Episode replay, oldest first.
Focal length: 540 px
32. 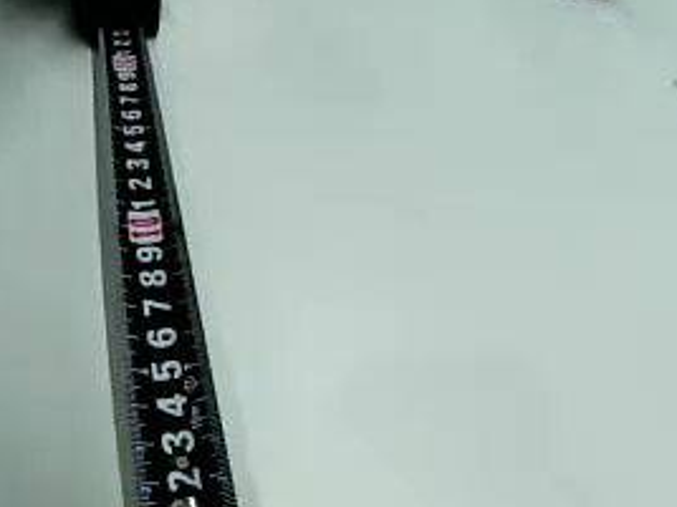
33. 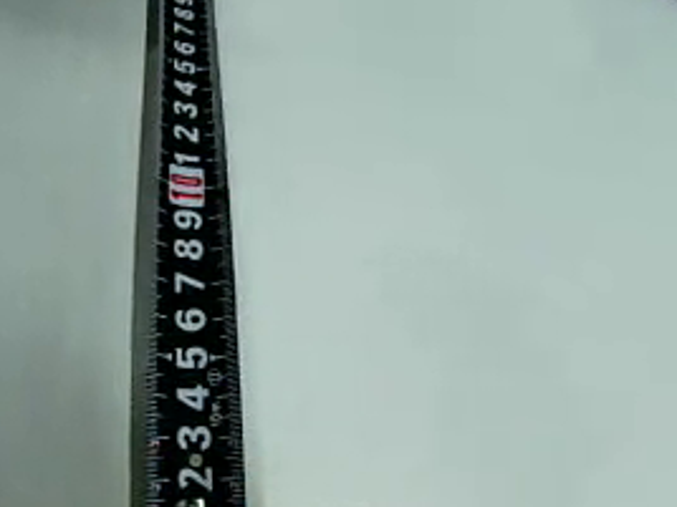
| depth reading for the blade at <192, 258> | 13.1 cm |
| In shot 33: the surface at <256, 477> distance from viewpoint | 13.1 cm |
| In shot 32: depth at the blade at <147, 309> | 14.6 cm |
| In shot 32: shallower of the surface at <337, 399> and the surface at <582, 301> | the surface at <337, 399> |
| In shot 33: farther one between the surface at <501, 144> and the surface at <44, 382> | the surface at <501, 144> |
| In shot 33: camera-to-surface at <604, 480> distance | 16.2 cm |
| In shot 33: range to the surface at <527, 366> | 16.9 cm |
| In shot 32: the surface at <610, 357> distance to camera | 18.2 cm |
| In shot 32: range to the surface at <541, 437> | 15.7 cm |
